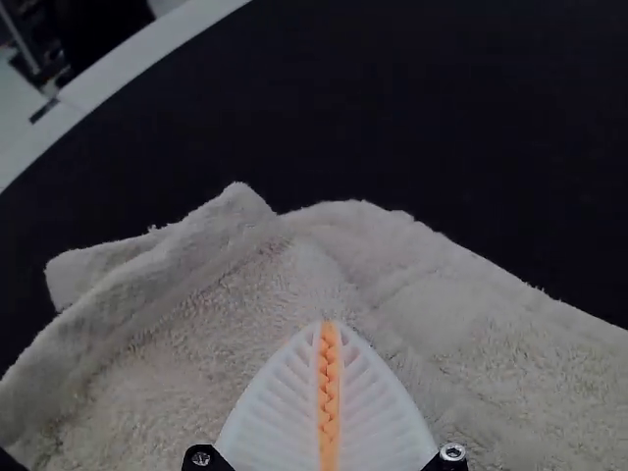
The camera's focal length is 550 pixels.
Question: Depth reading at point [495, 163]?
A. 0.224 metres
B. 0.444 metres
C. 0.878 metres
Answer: A

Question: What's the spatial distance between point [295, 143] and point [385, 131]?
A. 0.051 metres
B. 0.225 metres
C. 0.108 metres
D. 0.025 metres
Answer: A

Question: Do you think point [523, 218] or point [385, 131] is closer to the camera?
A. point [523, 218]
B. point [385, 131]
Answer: A

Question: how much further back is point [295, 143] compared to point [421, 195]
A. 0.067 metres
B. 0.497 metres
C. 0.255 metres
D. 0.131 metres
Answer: A

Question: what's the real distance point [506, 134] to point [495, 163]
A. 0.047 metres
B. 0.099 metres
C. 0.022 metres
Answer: C

